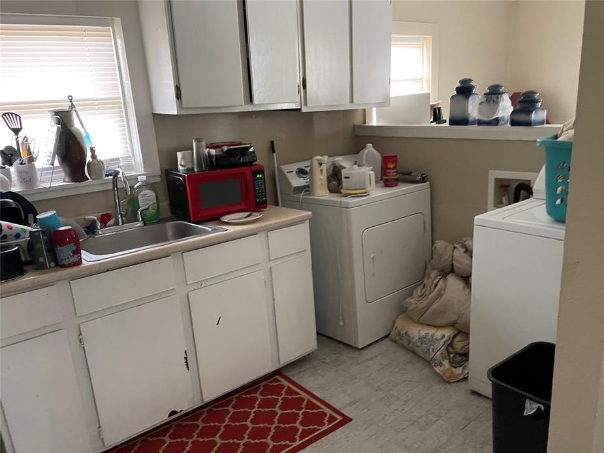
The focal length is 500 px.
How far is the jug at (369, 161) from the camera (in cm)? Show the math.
Endpoints: (356, 155), (381, 176)
Real size: about 22.7 cm
Apparent size = sqrt((381 - 356)^2 + (176 - 155)^2) = 33 px
Depth = focal length * real size / apparent size = 500 * 22.7 / 33 = 343.9 cm
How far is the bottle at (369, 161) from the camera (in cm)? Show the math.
Endpoints: (356, 156), (380, 179)
Real size: about 23.4 cm
Apparent size = sqrt((380 - 356)^2 + (179 - 156)^2) = 33 px
Depth = focal length * real size / apparent size = 500 * 23.4 / 33 = 354.5 cm
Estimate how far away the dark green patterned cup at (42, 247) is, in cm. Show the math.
Endpoints: (36, 226), (46, 269)
Real size: about 17.8 cm
Apparent size = sqrt((46 - 36)^2 + (269 - 226)^2) = 44 px
Depth = focal length * real size / apparent size = 500 * 17.8 / 44 = 202.3 cm
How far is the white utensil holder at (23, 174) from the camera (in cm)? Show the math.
Endpoints: (25, 163), (24, 190)
Real size: about 12.4 cm
Apparent size = sqrt((25 - 24)^2 + (190 - 163)^2) = 27 px
Depth = focal length * real size / apparent size = 500 * 12.4 / 27 = 229.6 cm
